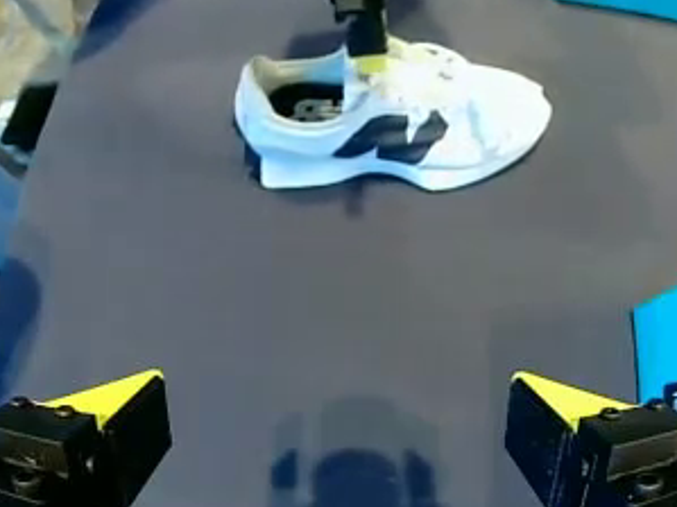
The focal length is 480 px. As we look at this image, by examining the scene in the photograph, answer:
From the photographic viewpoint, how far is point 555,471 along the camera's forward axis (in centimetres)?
8.7

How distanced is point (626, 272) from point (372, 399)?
0.266m

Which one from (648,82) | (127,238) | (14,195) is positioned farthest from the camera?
(14,195)

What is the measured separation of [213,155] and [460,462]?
14.45 inches

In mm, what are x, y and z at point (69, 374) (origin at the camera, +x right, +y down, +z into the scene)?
(-255, 121, 393)

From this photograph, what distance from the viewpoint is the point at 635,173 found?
43.0 cm

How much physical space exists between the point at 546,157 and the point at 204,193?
342 mm

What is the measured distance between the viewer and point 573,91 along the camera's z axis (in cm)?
46.7

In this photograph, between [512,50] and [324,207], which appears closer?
[324,207]

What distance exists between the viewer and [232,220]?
1.432 feet

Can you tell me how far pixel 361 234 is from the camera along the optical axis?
0.426 meters

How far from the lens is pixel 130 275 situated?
424mm

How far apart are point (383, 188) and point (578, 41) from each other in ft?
1.066

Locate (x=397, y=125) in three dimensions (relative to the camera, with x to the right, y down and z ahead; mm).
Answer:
(48, -103, 375)

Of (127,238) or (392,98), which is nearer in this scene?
(392,98)

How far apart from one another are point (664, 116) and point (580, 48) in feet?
0.436

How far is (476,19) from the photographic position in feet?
1.661

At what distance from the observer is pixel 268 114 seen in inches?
14.45

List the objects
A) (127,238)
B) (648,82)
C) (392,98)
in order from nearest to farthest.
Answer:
1. (392,98)
2. (127,238)
3. (648,82)

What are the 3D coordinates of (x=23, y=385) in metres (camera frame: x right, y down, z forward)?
(-0.312, 0.140, 0.389)

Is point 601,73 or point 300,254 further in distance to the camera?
point 601,73

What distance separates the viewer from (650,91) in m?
0.463

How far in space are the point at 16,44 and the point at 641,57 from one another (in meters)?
2.265
